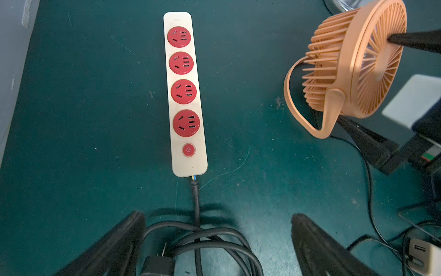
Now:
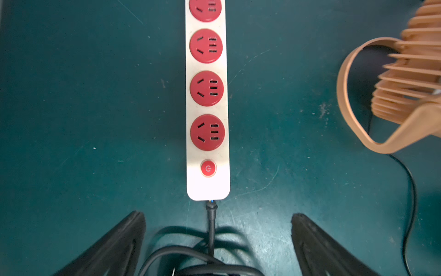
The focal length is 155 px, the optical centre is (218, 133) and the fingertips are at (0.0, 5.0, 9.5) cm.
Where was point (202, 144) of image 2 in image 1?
[182, 132]
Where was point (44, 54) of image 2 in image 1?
[57, 82]
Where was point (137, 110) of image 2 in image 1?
[131, 116]
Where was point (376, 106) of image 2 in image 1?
[309, 100]
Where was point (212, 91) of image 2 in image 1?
[187, 93]
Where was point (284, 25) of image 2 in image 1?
[240, 46]
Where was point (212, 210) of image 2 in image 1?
[195, 186]
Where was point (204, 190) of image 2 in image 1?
[186, 167]
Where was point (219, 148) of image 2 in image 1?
[196, 134]
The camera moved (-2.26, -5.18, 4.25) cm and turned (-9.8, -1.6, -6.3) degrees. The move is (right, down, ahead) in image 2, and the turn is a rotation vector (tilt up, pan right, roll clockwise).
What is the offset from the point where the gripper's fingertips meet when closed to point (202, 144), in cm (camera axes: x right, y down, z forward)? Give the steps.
In image 1: (182, 132)
Lens distortion: small
Without the rotation = (182, 132) rotated by (9.8, 1.6, 6.3) degrees = (188, 102)
Parallax in y = 102 − 144 = -42 px
Pixels from centre = 102 − 133 = -31 px
Depth = (focal length × move down − pixels from centre × move ahead) / parallax = (155 × (-5.18) − (-31) × 4.25) / (-42) = (-802.9 − (-131.75)) / (-42) = -671.15 / (-42) = 16.0 cm
Right of the camera = (x − centre x) × depth / focal length = (202 − 218) × 16.0 / 155 = -1.7 cm
Down from the camera = (y − centre y) × depth / focal length = (144 − 133) × 16.0 / 155 = 1.1 cm
Offset = (right, down, depth) − fingertips = (-1.7, 1.1, 16.0) − (0.0, 5.0, 9.5) = (-1.7, -3.9, 6.5) cm
Between the fingers? no
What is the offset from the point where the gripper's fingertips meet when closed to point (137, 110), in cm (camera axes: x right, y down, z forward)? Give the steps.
In image 1: (131, 116)
Lens distortion: small
Without the rotation = (131, 116) rotated by (9.8, 1.6, 6.3) degrees = (137, 79)
Parallax in y = 79 − 110 = -31 px
Pixels from centre = 79 − 133 = -54 px
Depth = (focal length × move down − pixels from centre × move ahead) / parallax = (155 × (-5.18) − (-54) × 4.25) / (-31) = (-802.9 − (-229.5)) / (-31) = -573.4 / (-31) = 18.5 cm
Right of the camera = (x − centre x) × depth / focal length = (137 − 218) × 18.5 / 155 = -9.7 cm
Down from the camera = (y − centre y) × depth / focal length = (110 − 133) × 18.5 / 155 = -2.7 cm
Offset = (right, down, depth) − fingertips = (-9.7, -2.7, 18.5) − (0.0, 5.0, 9.5) = (-9.7, -7.7, 9.0) cm
Between the fingers? no
